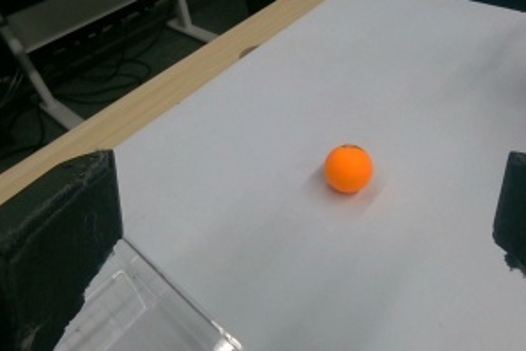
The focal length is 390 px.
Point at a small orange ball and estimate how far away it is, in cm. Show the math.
Position in the image: (349, 169)
Endpoints: (348, 144), (348, 194)
Size in pixels = 194 - 144 = 50 px
Actual size: about 4.1 cm
Distance = focal length * actual size / size in pixels = 390 * 4.1 / 50 = 32.0 cm
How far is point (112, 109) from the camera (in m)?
0.496
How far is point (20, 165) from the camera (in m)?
0.444
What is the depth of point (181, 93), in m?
0.500
